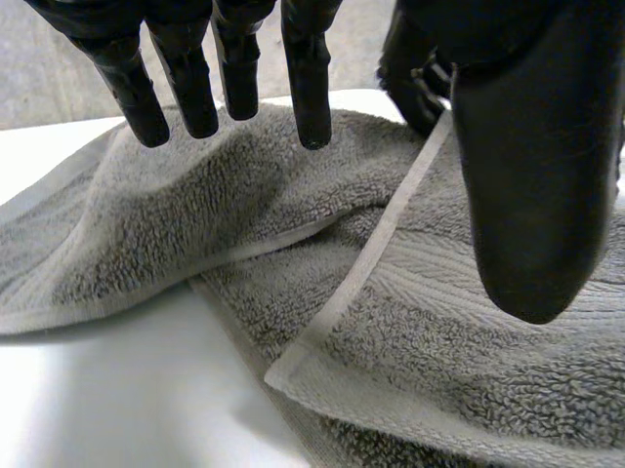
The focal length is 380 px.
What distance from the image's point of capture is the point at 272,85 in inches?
31.89

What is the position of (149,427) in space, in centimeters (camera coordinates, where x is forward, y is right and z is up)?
(19.7, -8.5, -9.9)

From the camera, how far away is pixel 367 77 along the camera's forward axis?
974 millimetres

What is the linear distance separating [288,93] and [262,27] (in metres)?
0.14

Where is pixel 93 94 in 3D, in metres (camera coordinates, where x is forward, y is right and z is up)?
(0.609, -0.353, 0.230)

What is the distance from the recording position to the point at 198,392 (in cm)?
21.3

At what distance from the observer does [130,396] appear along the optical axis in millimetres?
210

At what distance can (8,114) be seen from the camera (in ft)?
1.81

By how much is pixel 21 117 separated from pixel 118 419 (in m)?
0.56

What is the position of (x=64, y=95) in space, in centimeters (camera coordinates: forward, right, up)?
(58.5, -38.3, 22.0)

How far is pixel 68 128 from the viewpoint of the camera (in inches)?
22.42

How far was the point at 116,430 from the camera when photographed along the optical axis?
0.20 meters

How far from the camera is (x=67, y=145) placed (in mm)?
506

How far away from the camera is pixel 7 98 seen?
1.788 ft

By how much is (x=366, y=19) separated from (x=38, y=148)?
756mm
